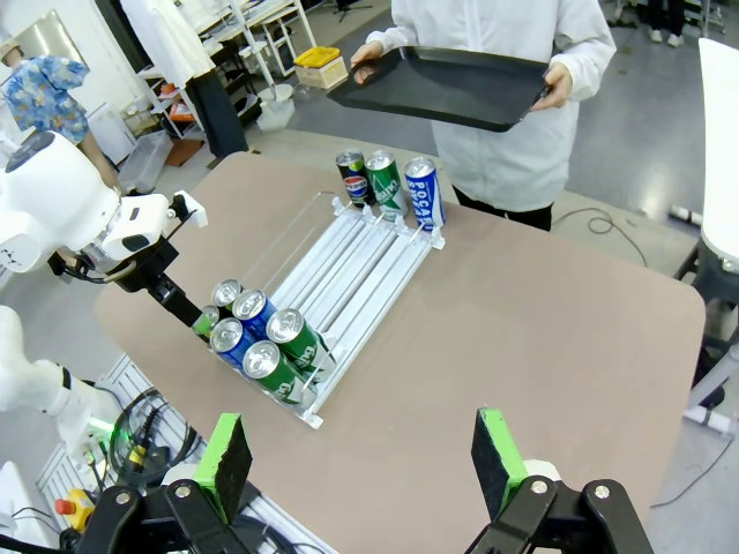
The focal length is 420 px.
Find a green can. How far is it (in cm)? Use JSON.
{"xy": [289, 329], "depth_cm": 52.0}
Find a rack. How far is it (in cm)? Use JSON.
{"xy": [340, 268], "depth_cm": 73.9}
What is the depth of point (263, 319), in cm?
56.0
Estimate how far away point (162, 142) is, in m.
2.862
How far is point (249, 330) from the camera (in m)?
0.567
